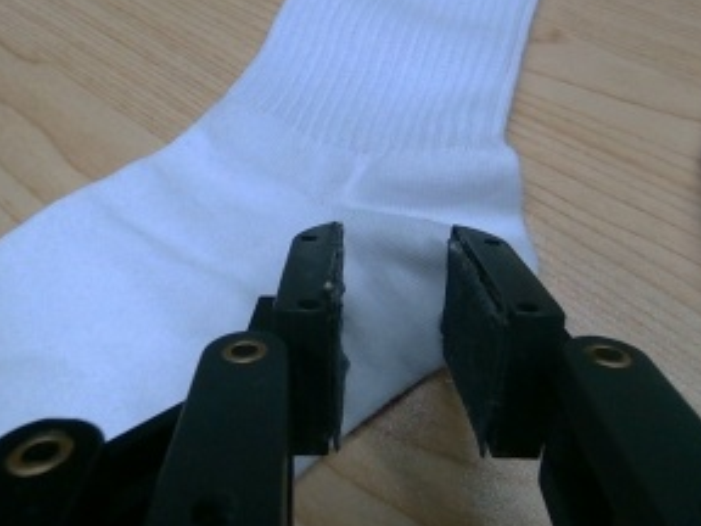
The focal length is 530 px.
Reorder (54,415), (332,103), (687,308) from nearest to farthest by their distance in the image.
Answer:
1. (54,415)
2. (687,308)
3. (332,103)

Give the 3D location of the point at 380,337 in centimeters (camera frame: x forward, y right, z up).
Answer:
(9.4, 0.5, -1.3)

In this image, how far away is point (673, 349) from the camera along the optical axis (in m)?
0.107

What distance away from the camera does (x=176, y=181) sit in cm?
12.8

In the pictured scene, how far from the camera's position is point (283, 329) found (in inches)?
2.86

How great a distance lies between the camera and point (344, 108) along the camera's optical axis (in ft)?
0.443

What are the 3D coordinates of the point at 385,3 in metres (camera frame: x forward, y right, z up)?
(0.151, 0.010, 0.075)

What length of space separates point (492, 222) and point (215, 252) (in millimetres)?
63

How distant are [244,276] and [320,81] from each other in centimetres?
5.9

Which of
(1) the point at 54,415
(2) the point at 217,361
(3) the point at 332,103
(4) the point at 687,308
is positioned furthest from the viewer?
(3) the point at 332,103

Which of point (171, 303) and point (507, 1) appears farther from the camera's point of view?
point (507, 1)

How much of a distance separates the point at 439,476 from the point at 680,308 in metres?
0.063

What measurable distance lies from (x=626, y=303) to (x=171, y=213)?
103 millimetres

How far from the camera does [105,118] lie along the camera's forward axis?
0.142 meters

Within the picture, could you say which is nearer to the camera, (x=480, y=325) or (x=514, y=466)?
(x=480, y=325)

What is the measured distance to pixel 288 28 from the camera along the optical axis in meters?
0.148

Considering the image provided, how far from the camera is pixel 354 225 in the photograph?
0.103m

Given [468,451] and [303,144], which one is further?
[303,144]

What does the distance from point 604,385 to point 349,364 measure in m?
0.046

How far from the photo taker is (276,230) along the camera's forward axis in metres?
0.120

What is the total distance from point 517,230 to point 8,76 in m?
0.147

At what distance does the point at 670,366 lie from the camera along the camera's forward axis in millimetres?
106

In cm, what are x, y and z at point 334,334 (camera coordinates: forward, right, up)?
(7.5, -0.2, -1.0)
